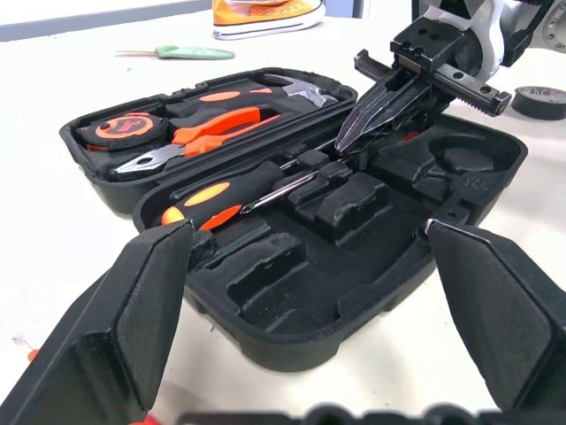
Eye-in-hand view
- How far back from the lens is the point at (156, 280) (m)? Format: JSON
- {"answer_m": 0.074}
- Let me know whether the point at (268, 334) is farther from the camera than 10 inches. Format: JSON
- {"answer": false}
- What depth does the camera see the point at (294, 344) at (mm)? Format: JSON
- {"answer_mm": 128}
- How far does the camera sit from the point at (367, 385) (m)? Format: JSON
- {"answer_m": 0.138}
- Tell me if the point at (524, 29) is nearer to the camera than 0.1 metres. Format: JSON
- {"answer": false}
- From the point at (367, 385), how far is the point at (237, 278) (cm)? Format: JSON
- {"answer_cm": 6.9}
